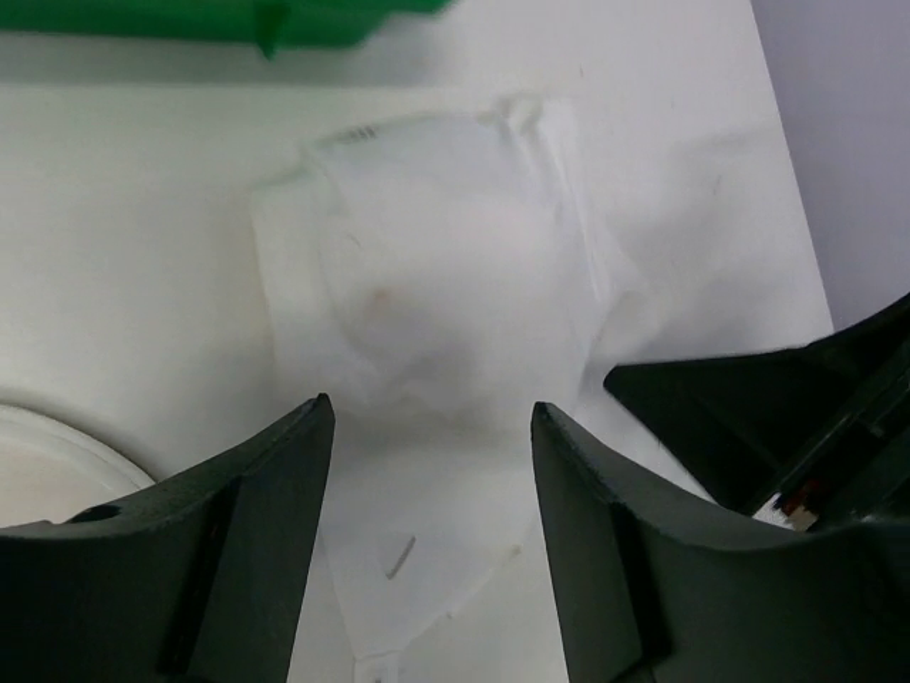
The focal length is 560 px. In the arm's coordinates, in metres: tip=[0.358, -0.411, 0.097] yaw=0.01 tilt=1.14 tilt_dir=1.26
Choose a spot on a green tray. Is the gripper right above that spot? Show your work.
Green tray: at (292, 22)
Spot straight below the gripper: (321, 417)
Offset right in the image ≈ -0.029 m
Offset up in the image ≈ 0.141 m
Image right, in the arm's axes = (cos(yaw), sin(yaw)) = (cos(0.01), sin(0.01)) = (1.000, 0.010)
Image up, in the arm's axes = (-sin(yaw), cos(yaw)) = (-0.010, 1.000)
Move = offset right · image right + offset up · image up = -0.029 · (1.000, 0.010) + 0.141 · (-0.010, 1.000) = (-0.030, 0.141) m
New position = tip + move = (0.358, -0.411) + (-0.030, 0.141) = (0.328, -0.270) m
Distance to move = √((-0.030)² + 0.141²) = 0.144 m
Lined up (within 0.02 m)? 0.144 ≥ 0.02, so no
